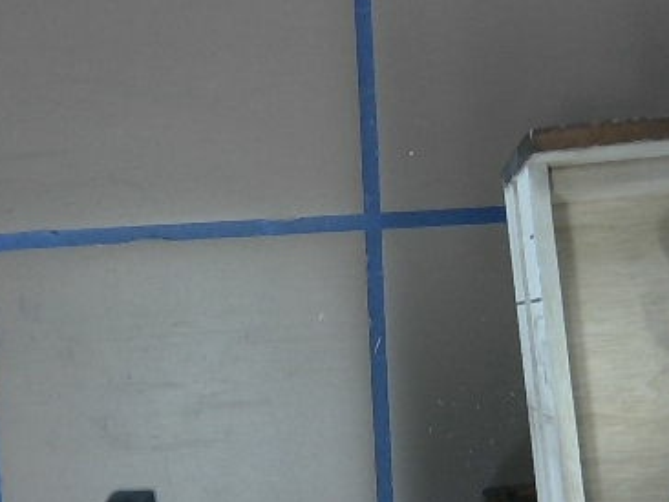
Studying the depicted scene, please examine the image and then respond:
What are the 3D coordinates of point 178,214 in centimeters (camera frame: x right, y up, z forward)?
(-9.2, 2.1, 51.0)

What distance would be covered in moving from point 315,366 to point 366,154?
0.129 m

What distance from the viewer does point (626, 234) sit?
0.396m

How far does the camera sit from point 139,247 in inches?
20.15

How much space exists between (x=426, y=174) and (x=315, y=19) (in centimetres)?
11.1

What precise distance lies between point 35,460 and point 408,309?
245 millimetres

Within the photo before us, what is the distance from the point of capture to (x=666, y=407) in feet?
1.261

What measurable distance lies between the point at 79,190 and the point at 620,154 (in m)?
0.314

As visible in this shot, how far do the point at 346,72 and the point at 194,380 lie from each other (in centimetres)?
20.4

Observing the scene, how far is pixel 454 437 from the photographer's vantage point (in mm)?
508

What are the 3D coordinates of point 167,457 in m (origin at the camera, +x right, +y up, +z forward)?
(-0.101, -0.125, 0.516)

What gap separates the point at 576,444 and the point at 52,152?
0.342 m

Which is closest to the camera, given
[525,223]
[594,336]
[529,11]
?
[525,223]

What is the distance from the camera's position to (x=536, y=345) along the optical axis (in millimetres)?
366

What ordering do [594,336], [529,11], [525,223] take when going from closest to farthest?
[525,223], [594,336], [529,11]

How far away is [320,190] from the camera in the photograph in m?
0.506

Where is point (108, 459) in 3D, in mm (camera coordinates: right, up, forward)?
(-137, -127, 518)

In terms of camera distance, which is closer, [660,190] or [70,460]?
[660,190]

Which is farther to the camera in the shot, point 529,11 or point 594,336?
point 529,11

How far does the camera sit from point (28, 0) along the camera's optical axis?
1.667ft

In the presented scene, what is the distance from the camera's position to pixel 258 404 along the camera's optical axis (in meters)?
0.513

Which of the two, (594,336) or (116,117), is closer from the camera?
(594,336)

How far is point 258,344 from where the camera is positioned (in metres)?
0.511
